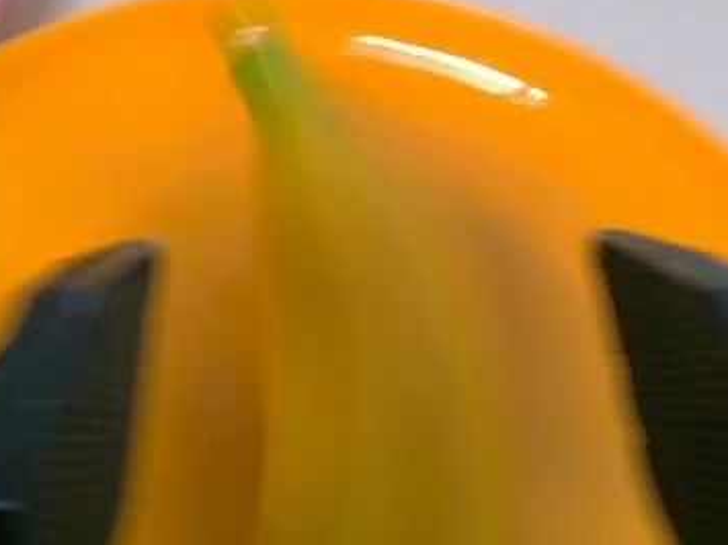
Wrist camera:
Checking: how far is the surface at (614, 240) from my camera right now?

From the lens, the surface at (614, 240) is about 0.102 m away.

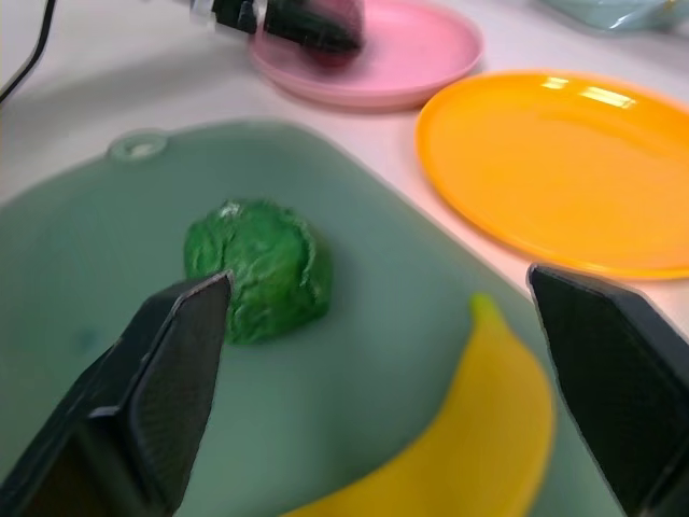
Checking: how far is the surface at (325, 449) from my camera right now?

From the lens, the surface at (325, 449) is about 0.153 m away.

